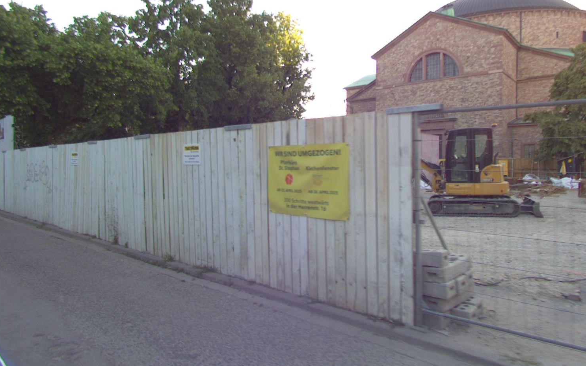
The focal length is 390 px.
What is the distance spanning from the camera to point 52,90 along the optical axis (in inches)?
835

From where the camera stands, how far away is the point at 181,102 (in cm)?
2605

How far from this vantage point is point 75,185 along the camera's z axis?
30.5ft

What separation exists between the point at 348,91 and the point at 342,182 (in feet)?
235

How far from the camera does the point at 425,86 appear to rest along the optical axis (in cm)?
4734

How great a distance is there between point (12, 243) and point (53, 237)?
2.82 feet

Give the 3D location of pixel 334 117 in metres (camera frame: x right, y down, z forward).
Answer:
(0.44, -0.67, 4.09)

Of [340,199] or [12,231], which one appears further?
[12,231]

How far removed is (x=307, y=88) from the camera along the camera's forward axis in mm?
30278

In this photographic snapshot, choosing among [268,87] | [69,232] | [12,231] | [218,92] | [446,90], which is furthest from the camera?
[446,90]

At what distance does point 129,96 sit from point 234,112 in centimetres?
991

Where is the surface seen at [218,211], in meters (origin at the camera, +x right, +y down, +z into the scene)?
(-1.03, 0.39, 5.53)

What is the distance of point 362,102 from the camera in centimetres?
6102

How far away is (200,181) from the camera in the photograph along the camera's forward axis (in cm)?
573

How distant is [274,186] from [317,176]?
0.71m

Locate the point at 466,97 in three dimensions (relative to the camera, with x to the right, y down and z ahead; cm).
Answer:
(2005, -967, 4420)

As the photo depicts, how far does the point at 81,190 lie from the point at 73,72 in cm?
1339

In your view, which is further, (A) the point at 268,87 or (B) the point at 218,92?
(B) the point at 218,92

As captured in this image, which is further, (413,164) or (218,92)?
(218,92)

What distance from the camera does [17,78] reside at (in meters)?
18.2

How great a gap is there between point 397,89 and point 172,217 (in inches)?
1885

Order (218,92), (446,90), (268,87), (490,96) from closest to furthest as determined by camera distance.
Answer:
(268,87) → (218,92) → (490,96) → (446,90)

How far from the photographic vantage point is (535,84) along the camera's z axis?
4512cm
